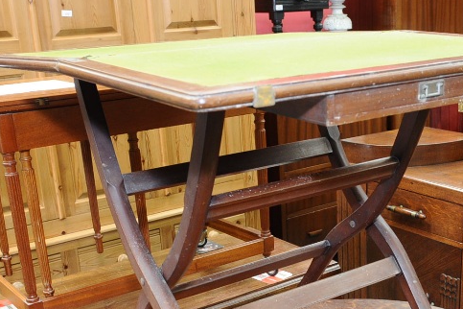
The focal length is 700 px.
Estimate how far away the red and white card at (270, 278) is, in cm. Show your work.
Endpoints: (252, 276), (292, 274)
Physical size ≈ 12.7 cm
Size in the image = sqrt((292 - 252)^2 + (276 - 274)^2) = 40 px
Distance = focal length * physical size / size in the image = 700 * 12.7 / 40 = 222.2 cm
